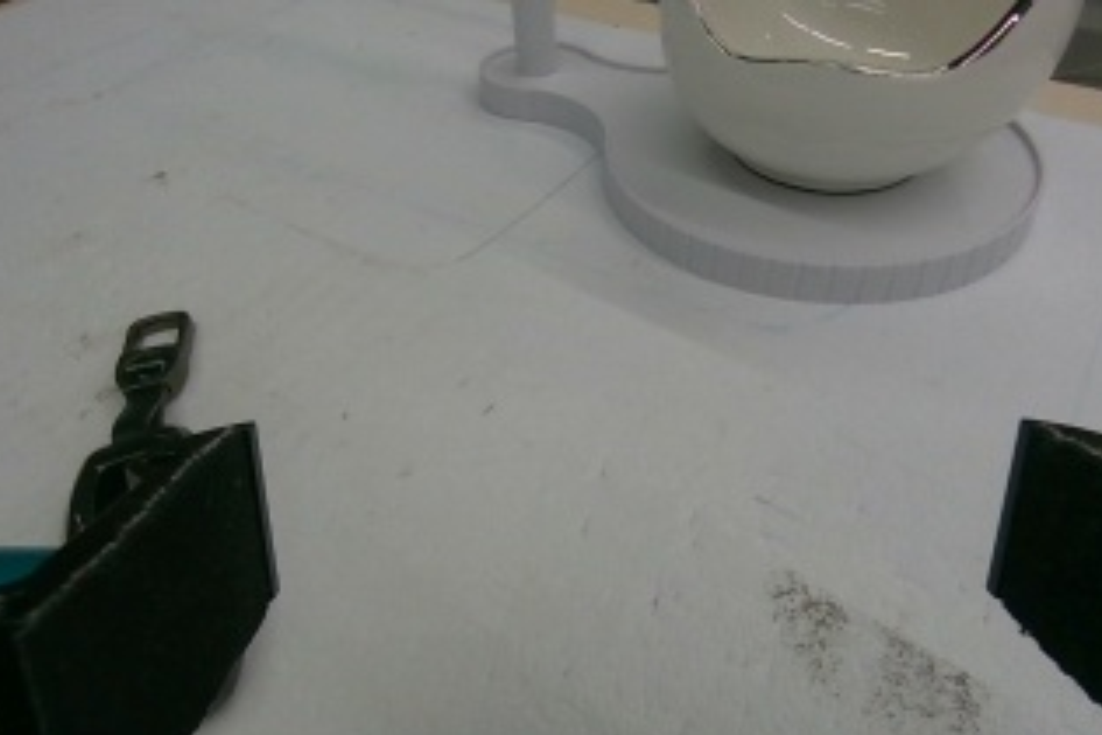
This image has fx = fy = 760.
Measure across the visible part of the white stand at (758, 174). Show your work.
Physical size ≈ 24.1 cm
Edge pixels: (479, 100), (1020, 245)
Size in pixels = √((1020 - 479)² + (245 - 100)²) = 560 px
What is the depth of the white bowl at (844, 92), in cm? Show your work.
Physical size ≈ 10.9 cm
Edge pixels: (680, 96), (1030, 96)
Size in pixels = 1030 - 680 = 350 px
Depth = focal length × physical size / size in pixels = 760 × 10.9 / 350 = 23.7 cm
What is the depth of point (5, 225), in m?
0.320
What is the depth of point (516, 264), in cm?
28.3
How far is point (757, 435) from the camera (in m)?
0.219
